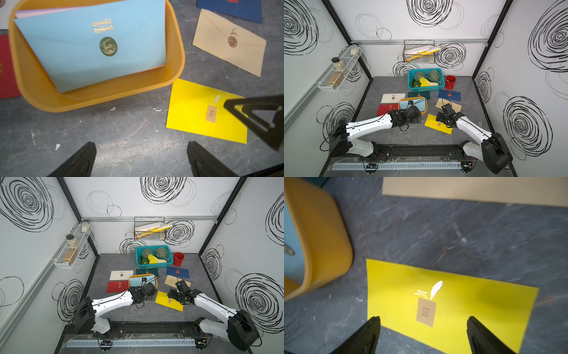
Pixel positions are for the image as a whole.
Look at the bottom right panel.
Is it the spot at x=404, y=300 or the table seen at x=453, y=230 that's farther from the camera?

spot at x=404, y=300

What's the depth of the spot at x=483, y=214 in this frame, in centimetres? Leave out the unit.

10.3

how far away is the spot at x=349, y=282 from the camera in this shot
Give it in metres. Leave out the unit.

0.196

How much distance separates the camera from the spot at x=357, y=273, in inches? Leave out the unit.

7.2

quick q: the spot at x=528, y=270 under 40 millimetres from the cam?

no

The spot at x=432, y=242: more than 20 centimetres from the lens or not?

no

